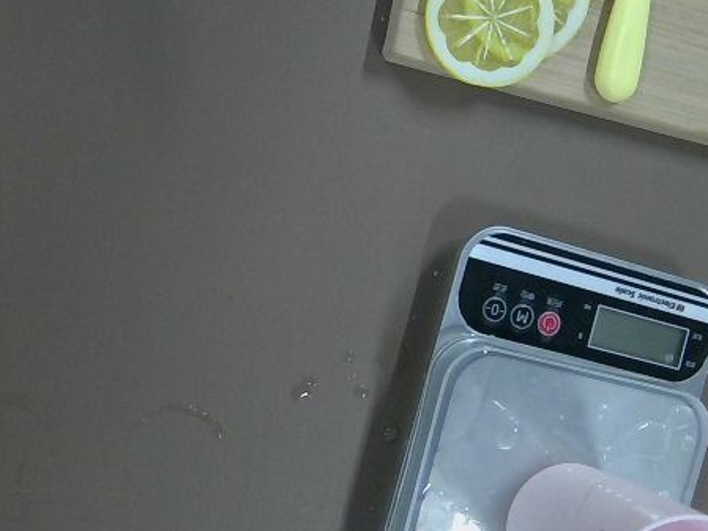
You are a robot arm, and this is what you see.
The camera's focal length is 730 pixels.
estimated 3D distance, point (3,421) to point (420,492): 0.184 m
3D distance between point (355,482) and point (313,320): 0.084 m
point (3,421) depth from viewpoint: 0.315 m
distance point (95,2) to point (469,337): 0.219 m
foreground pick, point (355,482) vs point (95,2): Point (95,2)
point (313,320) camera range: 0.343 m
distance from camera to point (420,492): 0.325 m
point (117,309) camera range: 0.321 m
